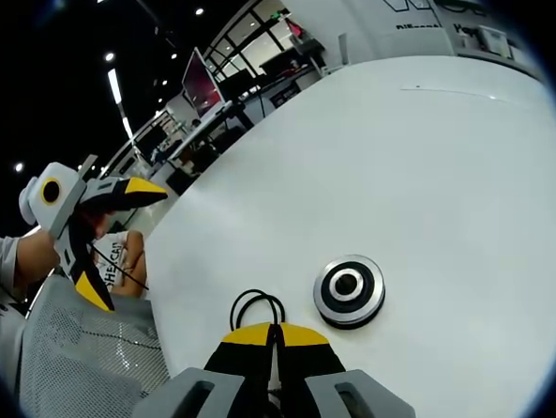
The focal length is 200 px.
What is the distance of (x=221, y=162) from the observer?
1.703ft

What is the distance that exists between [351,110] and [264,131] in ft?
0.810

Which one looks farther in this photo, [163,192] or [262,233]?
[262,233]

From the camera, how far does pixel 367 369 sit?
7.3 centimetres

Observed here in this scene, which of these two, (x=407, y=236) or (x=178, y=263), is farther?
(x=178, y=263)

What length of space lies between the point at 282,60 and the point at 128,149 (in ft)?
13.428

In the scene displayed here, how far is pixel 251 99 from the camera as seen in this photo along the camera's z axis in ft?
5.764

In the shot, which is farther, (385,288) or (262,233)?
(262,233)

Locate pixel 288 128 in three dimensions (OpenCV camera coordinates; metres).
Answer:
(0.023, -0.181, 0.418)

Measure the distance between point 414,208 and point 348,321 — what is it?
0.100 metres

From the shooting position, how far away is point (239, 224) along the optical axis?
0.786 ft

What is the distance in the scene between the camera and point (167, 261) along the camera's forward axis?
287mm

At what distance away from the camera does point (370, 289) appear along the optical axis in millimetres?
92

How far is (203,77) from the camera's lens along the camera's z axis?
519 mm

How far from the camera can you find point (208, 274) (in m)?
0.202

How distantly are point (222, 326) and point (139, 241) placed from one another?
87.8 centimetres

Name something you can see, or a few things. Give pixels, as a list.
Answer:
- rings (256, 305)

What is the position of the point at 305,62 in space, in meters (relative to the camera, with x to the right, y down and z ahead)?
(0.334, -1.792, 1.917)
